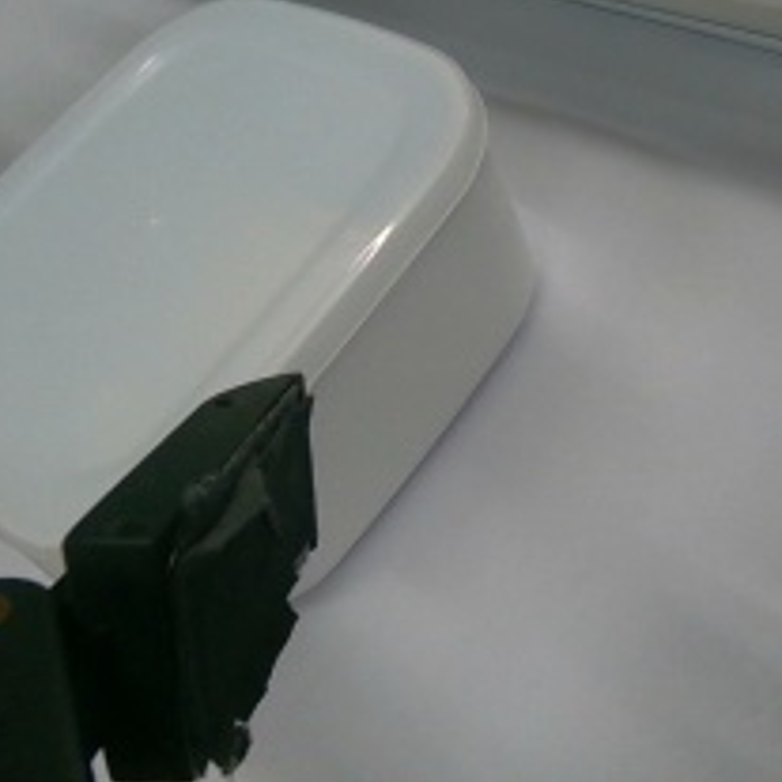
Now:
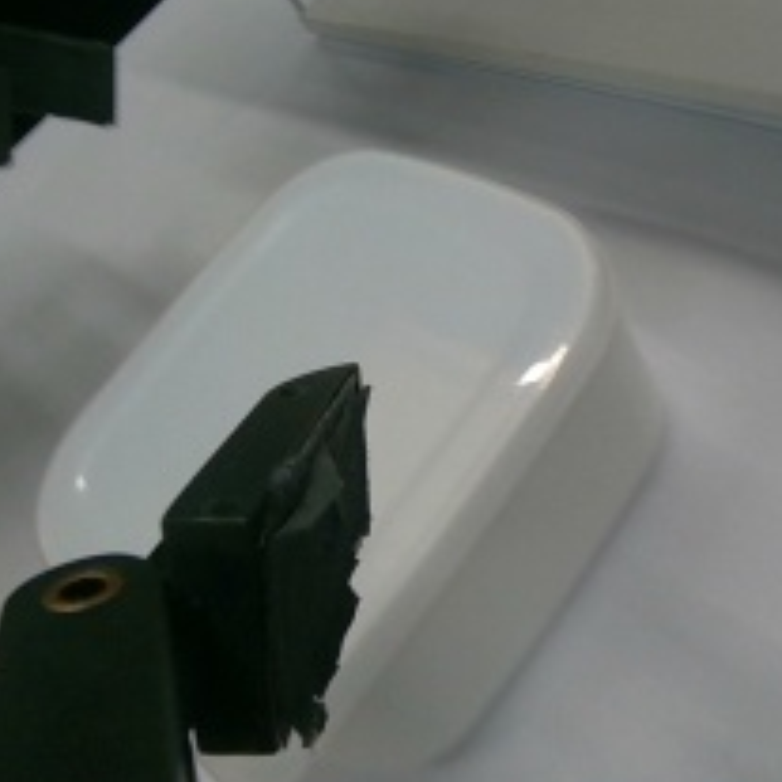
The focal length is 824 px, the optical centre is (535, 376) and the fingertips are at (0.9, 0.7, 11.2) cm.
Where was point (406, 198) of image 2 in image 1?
[277, 48]
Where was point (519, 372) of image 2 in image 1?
[368, 227]
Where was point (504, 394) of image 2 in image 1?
[348, 250]
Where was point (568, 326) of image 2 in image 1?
[428, 172]
